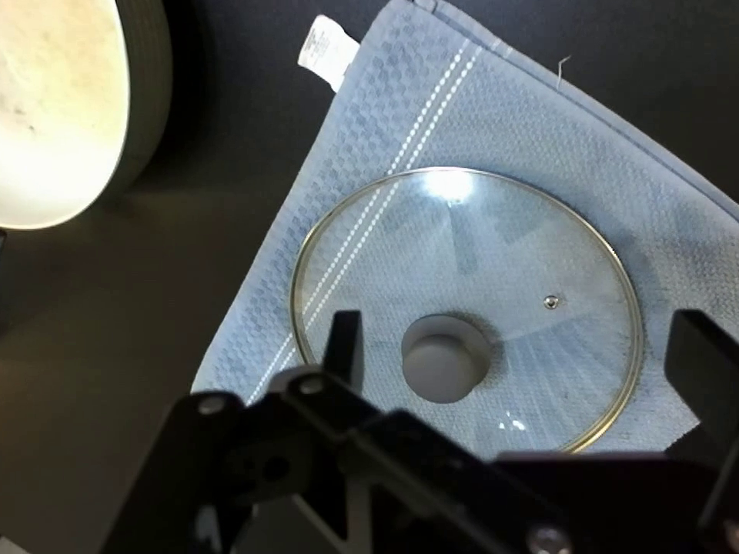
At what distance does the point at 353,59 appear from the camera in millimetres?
364

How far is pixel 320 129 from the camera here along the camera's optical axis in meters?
0.396

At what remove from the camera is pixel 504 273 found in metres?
0.392

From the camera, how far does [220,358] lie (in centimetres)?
51.7

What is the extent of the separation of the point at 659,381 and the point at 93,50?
473 mm

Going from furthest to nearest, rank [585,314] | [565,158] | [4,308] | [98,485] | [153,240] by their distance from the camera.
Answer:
1. [98,485]
2. [4,308]
3. [153,240]
4. [585,314]
5. [565,158]

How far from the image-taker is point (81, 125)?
1.507ft

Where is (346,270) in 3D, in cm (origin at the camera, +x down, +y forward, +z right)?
(-0.5, 43.5, -1.7)

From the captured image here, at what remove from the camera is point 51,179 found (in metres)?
0.475

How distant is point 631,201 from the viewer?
341 millimetres

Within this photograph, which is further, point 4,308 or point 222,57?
point 4,308

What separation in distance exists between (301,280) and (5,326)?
1.156ft

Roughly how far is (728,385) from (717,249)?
254 mm

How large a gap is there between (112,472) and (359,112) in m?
0.512

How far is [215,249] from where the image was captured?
47.1cm

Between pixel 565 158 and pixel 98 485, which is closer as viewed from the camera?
pixel 565 158

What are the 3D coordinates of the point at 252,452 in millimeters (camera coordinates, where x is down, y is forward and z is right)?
(34, 112, -23)

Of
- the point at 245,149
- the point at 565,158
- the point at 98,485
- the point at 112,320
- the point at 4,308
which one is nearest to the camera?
the point at 565,158

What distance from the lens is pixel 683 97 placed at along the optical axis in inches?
12.33

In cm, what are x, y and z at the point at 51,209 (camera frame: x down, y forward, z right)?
(-5.0, 44.1, -23.6)

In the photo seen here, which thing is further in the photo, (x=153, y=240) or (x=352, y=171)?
(x=153, y=240)

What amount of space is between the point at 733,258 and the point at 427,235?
19.5 centimetres

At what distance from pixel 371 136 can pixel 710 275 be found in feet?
0.781
